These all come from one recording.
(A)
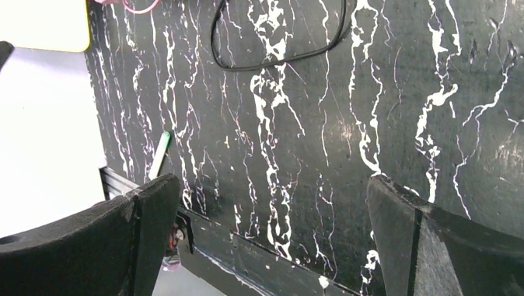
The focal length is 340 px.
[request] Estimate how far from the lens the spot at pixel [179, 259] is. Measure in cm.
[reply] 64.9
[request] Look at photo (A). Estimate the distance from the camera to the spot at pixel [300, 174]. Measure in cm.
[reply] 35.3
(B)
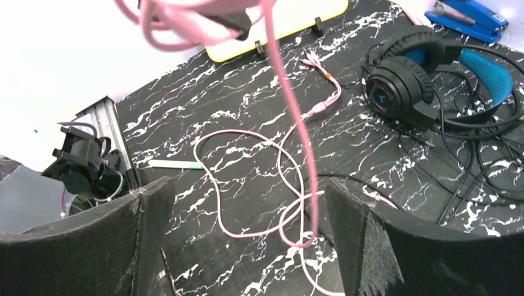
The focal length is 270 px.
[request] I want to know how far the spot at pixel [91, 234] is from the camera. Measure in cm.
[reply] 7.6
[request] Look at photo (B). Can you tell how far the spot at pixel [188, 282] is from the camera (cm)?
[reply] 39.6
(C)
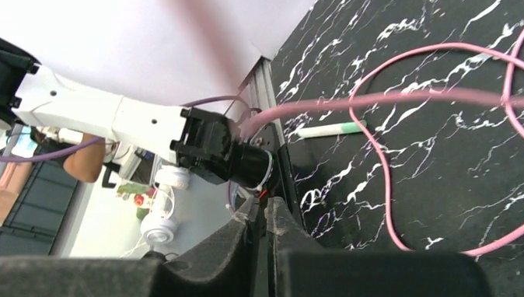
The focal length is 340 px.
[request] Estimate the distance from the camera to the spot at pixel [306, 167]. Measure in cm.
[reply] 44.4
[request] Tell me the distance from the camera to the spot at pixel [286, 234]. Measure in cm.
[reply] 9.5
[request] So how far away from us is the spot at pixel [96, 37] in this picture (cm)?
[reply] 66.7
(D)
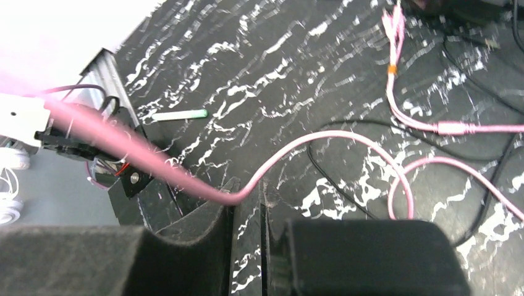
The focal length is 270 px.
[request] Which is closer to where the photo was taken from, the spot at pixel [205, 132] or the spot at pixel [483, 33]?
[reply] spot at pixel [483, 33]
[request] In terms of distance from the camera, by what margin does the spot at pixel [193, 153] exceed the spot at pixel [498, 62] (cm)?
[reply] 16.0
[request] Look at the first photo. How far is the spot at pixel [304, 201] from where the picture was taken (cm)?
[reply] 35.8
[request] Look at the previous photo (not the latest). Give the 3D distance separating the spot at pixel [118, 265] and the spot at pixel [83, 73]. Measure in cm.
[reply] 78.1
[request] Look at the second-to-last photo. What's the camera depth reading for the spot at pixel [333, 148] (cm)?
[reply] 41.0
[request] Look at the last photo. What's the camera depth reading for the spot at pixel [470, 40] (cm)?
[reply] 30.2
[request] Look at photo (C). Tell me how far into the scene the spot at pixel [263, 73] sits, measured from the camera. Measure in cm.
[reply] 71.3
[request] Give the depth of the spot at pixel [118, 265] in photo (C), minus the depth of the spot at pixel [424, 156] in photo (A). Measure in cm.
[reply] -21.5
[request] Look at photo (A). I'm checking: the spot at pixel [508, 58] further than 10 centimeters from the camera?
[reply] yes
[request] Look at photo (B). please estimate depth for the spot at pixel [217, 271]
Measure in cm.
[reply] 39.5
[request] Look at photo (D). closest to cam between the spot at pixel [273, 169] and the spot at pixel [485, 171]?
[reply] spot at pixel [485, 171]
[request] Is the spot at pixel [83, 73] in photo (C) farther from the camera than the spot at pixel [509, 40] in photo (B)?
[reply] yes
